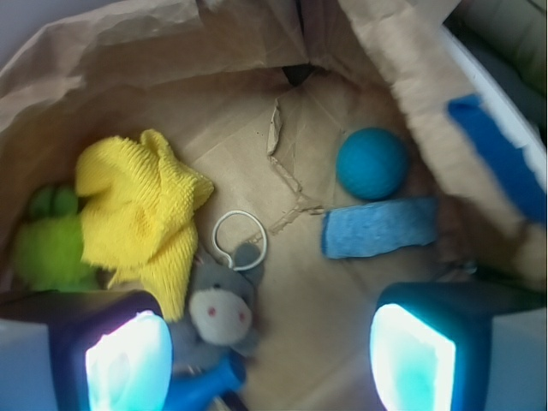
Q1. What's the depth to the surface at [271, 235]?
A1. 17 cm.

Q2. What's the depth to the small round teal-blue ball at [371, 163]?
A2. 15 cm.

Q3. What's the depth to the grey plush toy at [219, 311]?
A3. 13 cm.

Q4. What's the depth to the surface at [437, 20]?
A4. 17 cm.

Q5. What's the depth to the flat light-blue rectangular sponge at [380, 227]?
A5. 15 cm.

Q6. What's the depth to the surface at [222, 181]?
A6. 18 cm.

